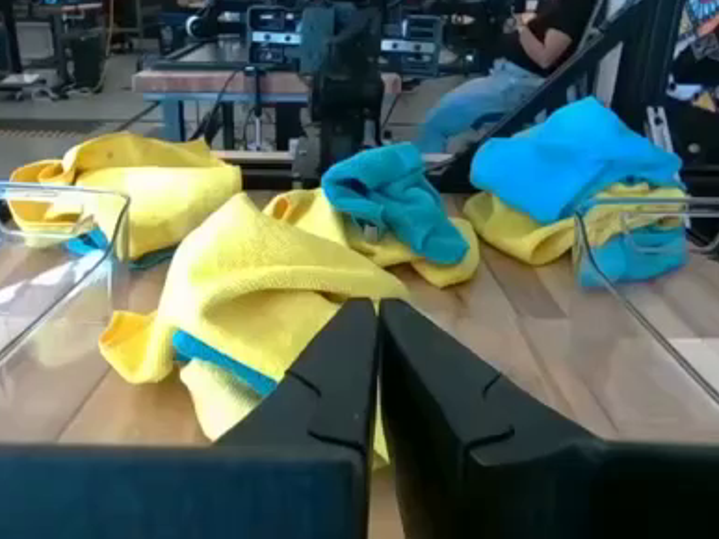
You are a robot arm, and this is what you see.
[request] camera to the cloth located at 381,192 distance pls
(in cm) Digits only.
[reply] 53.1
[request] If you want to line up with the cloth located at 381,192, is it a left or a right move?
[reply] right
